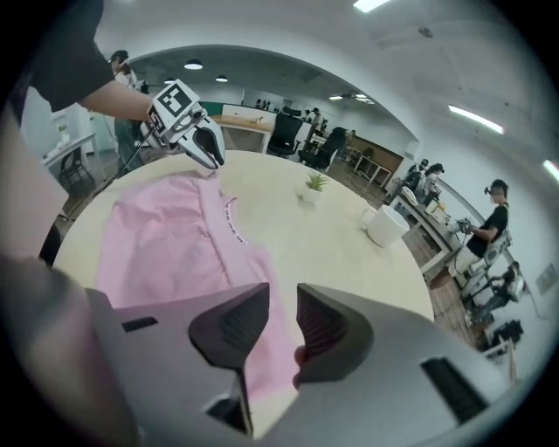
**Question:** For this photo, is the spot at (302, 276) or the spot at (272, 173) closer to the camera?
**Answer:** spot at (302, 276)

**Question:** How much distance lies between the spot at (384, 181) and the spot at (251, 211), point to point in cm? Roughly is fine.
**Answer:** 569

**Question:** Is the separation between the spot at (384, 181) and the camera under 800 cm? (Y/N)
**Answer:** Y

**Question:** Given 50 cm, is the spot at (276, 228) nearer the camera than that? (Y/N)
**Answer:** Y

